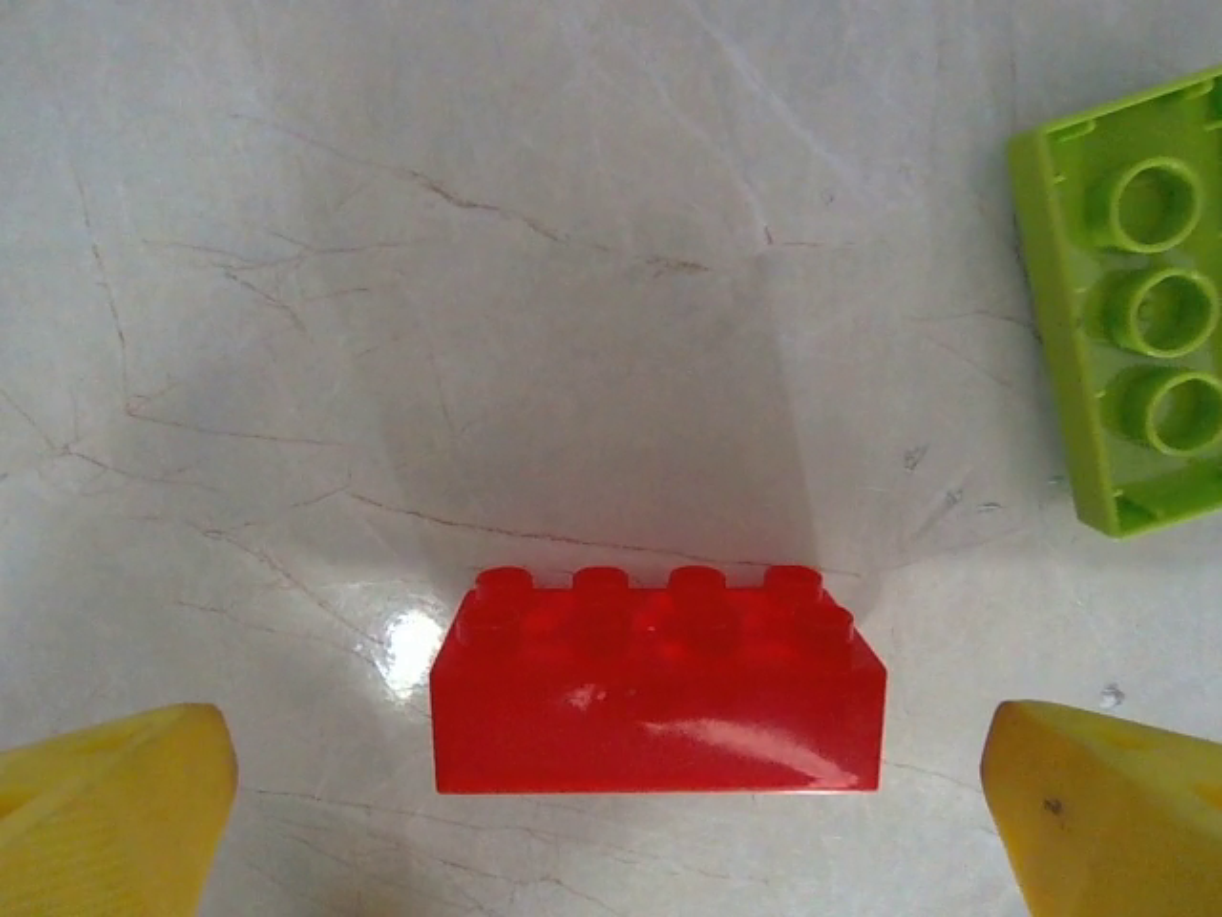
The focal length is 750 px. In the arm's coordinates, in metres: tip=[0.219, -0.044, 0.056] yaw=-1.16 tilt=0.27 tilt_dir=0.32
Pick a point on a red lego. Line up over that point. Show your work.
Red lego: at (659, 677)
Going straight down, the gripper lands at: (603, 705)
Offset right in the image: about 0.007 m
Offset up in the image: about 0.004 m
Image right, in the arm's axes = (cos(yaw), sin(yaw)) = (cos(-1.16), sin(-1.16)) = (0.399, -0.917)
Image up, in the arm's axes = (-sin(yaw), cos(yaw)) = (0.917, 0.399)
Move = offset right * image right + offset up * image up = 0.007 * (0.399, -0.917) + 0.004 * (0.917, 0.399) = (0.006, -0.005) m
Goal = tip + move = (0.219, -0.044) + (0.006, -0.005) = (0.225, -0.049) m
Length of the move = sqrt(0.006^2 + (-0.005)^2) = 0.008 m
Already lined up (within 0.02 m)? 0.008 < 0.02, so yes
